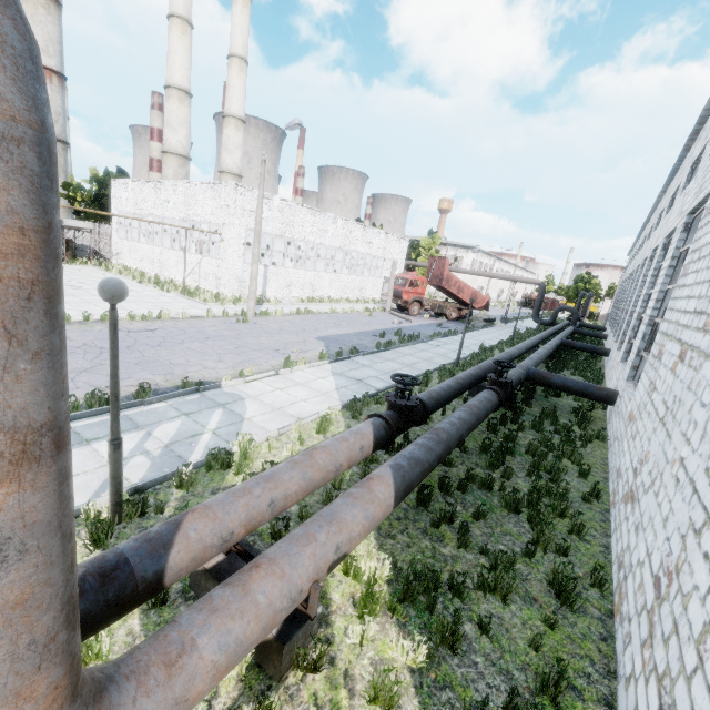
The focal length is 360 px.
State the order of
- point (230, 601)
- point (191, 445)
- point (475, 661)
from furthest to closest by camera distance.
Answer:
point (191, 445), point (475, 661), point (230, 601)

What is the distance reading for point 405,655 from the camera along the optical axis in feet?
12.7

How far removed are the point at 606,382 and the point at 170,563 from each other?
21540mm

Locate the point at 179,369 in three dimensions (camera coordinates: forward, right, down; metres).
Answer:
(11.16, -5.53, 0.47)

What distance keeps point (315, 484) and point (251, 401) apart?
17.4ft

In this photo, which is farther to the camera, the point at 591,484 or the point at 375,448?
the point at 591,484

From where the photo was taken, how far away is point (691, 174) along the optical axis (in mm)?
13273

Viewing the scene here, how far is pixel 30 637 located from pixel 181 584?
339 centimetres

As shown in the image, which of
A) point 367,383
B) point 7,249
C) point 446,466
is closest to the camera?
point 7,249

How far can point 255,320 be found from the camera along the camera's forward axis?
20.5 meters

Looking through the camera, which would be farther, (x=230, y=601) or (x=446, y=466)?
(x=446, y=466)

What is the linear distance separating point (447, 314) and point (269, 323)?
20440 mm

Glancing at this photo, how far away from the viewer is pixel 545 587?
5.19 meters

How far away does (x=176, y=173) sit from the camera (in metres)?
38.5

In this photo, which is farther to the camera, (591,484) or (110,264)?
(110,264)

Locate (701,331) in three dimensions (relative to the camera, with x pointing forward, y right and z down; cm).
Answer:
(524, 512, -35)

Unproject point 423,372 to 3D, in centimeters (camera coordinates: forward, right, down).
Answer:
(1488, 286, 72)

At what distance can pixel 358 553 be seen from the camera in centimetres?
489

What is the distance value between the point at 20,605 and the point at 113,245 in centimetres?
4172

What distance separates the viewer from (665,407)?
5840 mm

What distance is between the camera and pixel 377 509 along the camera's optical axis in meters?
4.50

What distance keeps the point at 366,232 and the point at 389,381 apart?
27781 millimetres

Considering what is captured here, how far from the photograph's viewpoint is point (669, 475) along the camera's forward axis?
457 centimetres
